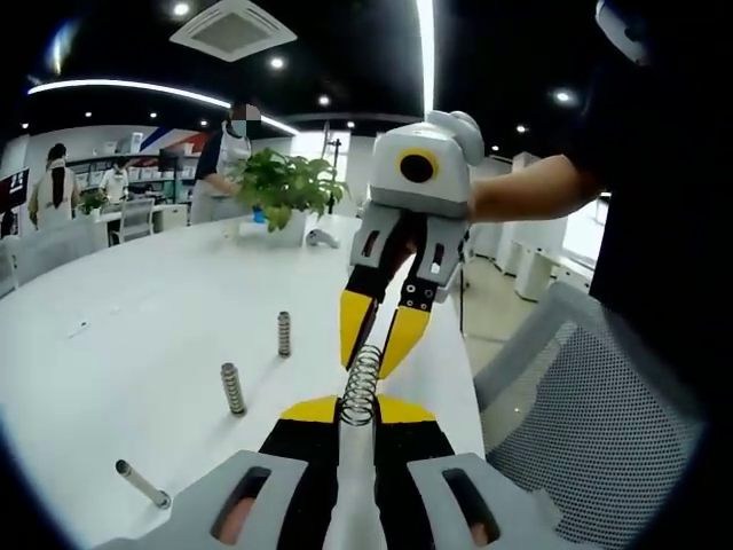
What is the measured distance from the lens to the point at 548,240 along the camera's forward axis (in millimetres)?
3555

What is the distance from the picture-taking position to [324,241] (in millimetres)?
843

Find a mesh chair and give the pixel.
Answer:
(573, 411)

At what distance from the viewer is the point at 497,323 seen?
231.6 cm

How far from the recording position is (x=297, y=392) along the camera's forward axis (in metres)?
0.224

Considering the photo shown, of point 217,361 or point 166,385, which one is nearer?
point 166,385

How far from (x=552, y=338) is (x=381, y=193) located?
0.246 meters

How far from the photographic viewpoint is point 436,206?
0.562 ft

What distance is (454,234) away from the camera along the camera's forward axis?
0.171 metres

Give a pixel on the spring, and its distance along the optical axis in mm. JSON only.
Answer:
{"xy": [362, 384], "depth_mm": 120}

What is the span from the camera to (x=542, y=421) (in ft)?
0.552

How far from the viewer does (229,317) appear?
0.330m

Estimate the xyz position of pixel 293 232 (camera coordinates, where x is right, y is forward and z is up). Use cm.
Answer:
(-22.2, 76.3, 17.1)

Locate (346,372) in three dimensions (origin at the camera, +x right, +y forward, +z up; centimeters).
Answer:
(-1.7, 26.4, -10.1)

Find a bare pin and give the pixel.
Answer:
(142, 485)

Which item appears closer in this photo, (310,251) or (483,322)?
(310,251)

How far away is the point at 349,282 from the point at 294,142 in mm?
5889

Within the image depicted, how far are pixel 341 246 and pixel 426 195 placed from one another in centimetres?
71.0

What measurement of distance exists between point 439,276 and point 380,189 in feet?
0.259

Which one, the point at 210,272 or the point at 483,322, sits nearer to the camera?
the point at 210,272
